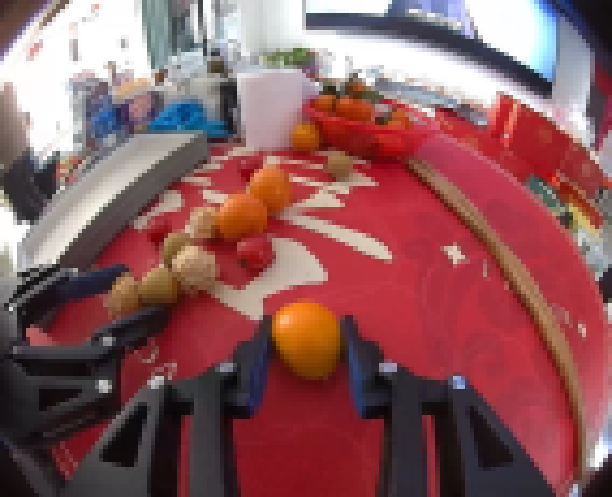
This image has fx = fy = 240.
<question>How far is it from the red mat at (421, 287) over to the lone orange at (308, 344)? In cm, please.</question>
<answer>About 9.1 cm.</answer>
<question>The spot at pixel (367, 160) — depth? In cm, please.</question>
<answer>Close to 24.7 cm.</answer>
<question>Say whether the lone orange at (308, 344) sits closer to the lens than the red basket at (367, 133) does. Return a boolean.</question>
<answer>true</answer>
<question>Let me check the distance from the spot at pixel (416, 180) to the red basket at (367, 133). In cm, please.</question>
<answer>The distance is about 7.2 cm.</answer>
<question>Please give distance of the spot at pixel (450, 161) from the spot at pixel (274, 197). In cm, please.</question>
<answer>Estimated: 25.9 cm.</answer>
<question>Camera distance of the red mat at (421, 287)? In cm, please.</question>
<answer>It's 14.5 cm away.</answer>
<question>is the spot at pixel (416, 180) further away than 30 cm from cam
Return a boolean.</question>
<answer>false</answer>
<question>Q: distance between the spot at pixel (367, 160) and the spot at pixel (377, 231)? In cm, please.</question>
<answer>About 11.7 cm.</answer>
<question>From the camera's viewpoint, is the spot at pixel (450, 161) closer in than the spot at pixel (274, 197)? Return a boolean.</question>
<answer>false</answer>
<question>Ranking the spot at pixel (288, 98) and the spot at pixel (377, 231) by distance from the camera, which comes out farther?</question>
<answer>the spot at pixel (288, 98)</answer>
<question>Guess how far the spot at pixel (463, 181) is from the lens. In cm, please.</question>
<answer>Roughly 23.4 cm from the viewpoint.</answer>
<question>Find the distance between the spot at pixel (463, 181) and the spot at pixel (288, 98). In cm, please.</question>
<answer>That's roughly 23.0 cm.</answer>
